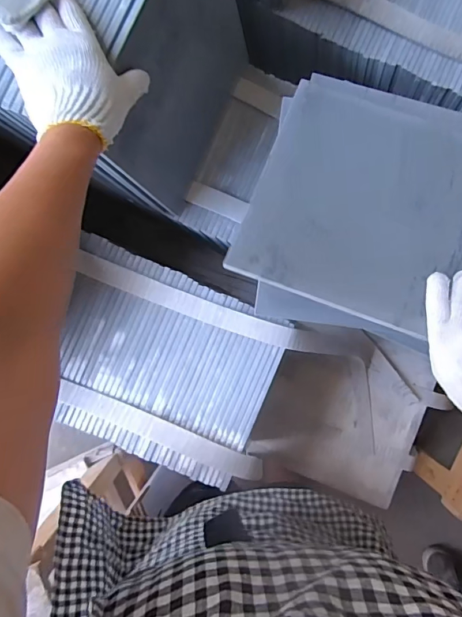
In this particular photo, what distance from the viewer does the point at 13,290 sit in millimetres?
243

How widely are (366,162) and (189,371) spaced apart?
1.454ft

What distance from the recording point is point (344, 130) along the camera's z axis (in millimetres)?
520

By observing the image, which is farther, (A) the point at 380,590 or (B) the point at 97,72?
(B) the point at 97,72

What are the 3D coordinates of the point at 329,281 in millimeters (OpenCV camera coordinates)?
(114, -32, 470)

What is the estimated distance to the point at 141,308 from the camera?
0.728 metres

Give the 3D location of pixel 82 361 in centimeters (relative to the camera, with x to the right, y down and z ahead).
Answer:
(-24.7, 8.5, 72.4)

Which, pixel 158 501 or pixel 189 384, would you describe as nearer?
pixel 189 384

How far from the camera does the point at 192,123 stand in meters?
0.642

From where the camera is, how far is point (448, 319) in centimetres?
43.0

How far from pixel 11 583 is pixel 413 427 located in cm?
102.8

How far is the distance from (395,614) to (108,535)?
516mm

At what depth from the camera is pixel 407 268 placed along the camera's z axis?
1.553ft

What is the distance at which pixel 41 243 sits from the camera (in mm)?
267

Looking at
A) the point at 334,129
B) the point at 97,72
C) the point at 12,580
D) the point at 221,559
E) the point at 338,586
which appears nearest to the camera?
the point at 12,580

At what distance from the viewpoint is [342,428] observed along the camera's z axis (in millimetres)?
1032

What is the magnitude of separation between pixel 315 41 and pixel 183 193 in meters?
0.388

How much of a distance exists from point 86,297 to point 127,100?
1.270ft

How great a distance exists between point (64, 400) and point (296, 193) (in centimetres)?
51.2

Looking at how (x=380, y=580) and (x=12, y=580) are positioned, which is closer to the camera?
(x=12, y=580)

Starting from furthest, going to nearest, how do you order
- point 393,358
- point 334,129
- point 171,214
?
point 393,358, point 171,214, point 334,129

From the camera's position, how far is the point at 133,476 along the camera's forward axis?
1058 mm

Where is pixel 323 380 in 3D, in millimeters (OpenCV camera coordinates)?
(225, 172, 1009)
